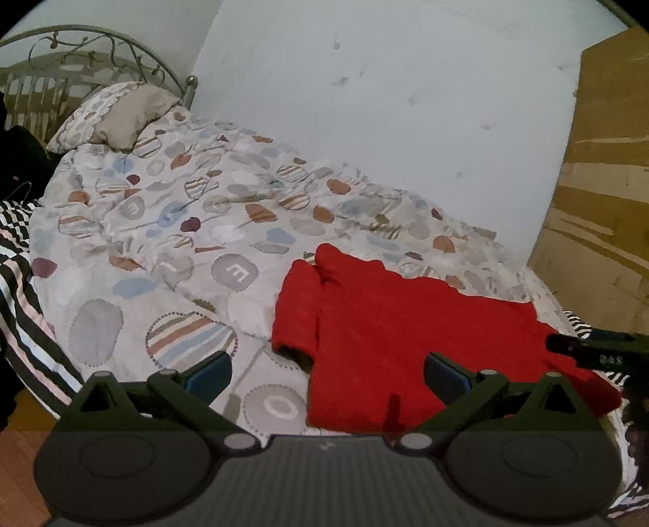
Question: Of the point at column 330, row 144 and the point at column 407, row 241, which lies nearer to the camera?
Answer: Going with the point at column 407, row 241.

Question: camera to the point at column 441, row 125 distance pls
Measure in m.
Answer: The camera is 1.409 meters from the point at column 441, row 125.

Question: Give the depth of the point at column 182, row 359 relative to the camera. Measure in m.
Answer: Estimated at 0.212 meters.

